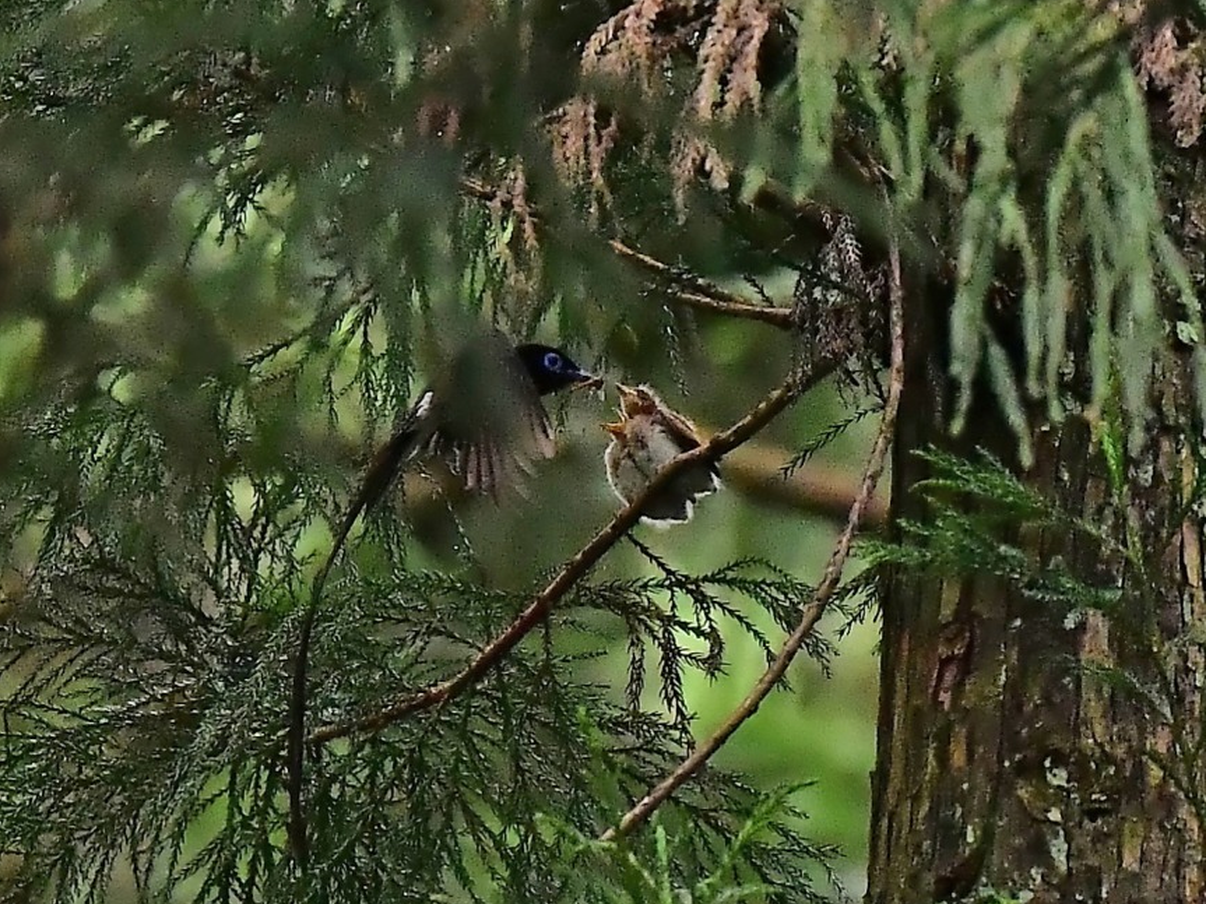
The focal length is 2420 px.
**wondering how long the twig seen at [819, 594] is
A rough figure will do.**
36 centimeters

